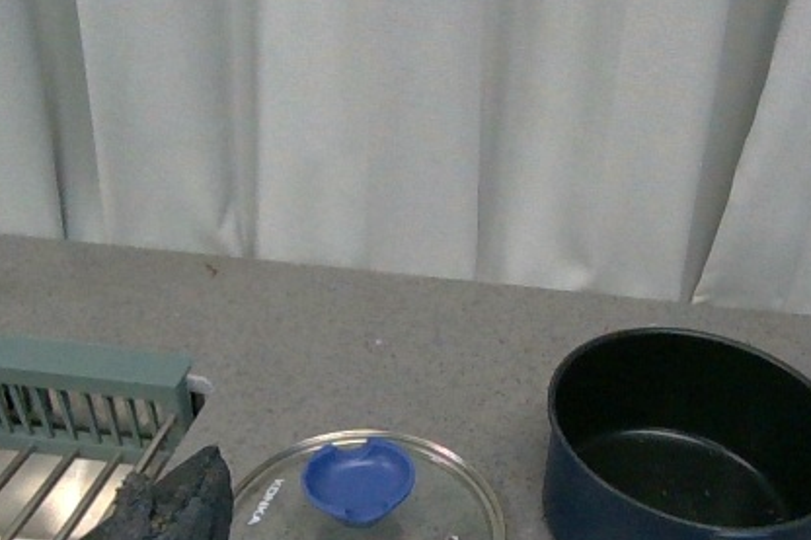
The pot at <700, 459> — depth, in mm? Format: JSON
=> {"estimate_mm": 524}
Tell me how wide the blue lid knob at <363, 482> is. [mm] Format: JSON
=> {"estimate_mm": 60}
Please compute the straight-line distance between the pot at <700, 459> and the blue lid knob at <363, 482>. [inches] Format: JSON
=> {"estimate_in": 9.2}
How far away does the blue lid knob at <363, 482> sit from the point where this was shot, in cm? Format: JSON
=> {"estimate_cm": 43.0}
